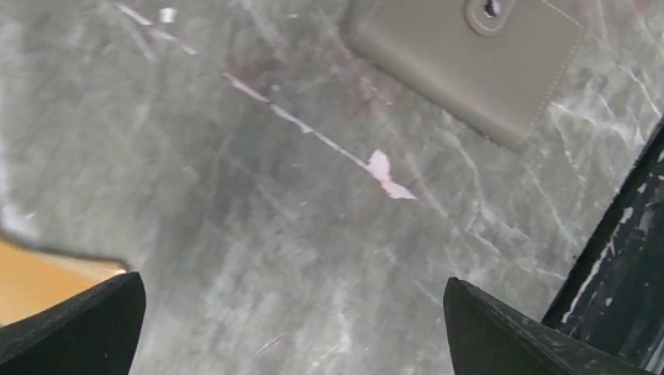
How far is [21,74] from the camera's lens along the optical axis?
0.243 meters

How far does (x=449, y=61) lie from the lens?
0.909 feet

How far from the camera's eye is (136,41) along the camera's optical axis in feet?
0.832

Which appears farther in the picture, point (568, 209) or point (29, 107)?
point (568, 209)

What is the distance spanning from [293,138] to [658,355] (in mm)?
249

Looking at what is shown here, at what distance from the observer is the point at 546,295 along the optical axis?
0.301 metres

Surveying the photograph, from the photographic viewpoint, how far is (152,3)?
25.5 centimetres

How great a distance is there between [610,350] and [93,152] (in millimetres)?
304

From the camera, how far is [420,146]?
284mm

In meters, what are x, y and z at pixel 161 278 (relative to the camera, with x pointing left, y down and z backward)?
(0.084, 0.045, -0.256)

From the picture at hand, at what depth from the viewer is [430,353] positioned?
0.940ft

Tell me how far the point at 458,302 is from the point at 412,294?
0.152 m

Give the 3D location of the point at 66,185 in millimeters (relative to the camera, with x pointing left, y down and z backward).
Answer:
(125, -1, -247)

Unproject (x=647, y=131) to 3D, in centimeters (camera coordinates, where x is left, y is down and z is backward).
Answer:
(-18.1, -3.2, -31.3)

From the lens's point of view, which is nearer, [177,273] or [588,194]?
[177,273]

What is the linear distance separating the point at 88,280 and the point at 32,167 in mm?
59

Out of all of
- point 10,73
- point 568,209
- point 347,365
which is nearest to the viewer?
point 10,73

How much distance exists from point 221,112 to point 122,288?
0.474 ft

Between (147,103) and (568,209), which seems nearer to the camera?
(147,103)

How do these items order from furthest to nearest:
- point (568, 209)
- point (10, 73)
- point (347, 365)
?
point (568, 209) → point (347, 365) → point (10, 73)

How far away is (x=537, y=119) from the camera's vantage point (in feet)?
0.941

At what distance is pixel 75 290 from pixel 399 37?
0.650 feet

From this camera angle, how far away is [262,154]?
26.6 cm
